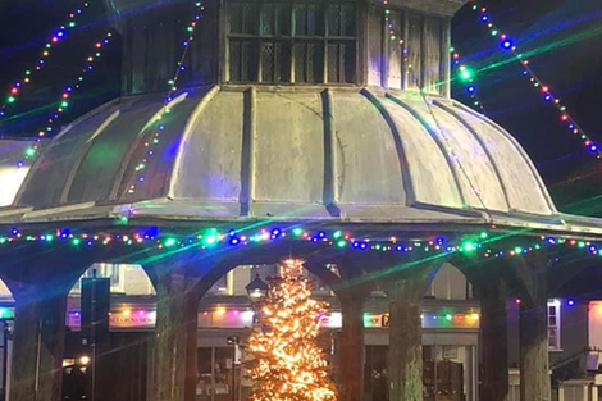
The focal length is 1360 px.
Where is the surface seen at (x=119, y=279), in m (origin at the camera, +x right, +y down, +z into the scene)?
(-5.58, 2.44, 41.79)

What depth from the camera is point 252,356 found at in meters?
21.3

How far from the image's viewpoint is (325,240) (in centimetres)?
1615

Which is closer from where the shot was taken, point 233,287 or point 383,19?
point 383,19

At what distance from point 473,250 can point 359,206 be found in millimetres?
1597

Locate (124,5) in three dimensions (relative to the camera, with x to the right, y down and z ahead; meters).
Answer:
(-2.55, -2.83, 19.60)

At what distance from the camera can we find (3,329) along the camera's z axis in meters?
42.1

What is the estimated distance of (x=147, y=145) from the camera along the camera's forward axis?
56.5 ft

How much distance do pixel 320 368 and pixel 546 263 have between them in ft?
14.0

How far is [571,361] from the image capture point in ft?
146

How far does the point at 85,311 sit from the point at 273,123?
17.8 feet

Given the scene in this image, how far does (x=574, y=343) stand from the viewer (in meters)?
45.8

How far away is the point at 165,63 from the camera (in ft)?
63.4

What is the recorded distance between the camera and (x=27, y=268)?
58.6 feet

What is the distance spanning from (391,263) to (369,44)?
3.77 meters

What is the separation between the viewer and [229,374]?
139 feet

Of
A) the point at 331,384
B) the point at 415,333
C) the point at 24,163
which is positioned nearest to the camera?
the point at 415,333

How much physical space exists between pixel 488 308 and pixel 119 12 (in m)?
6.92

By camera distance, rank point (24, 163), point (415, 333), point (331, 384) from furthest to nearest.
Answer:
point (24, 163) → point (331, 384) → point (415, 333)

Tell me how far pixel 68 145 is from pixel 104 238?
10.0 feet

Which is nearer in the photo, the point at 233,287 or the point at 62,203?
the point at 62,203

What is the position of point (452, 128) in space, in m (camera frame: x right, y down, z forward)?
(2.03, -0.96, 18.33)
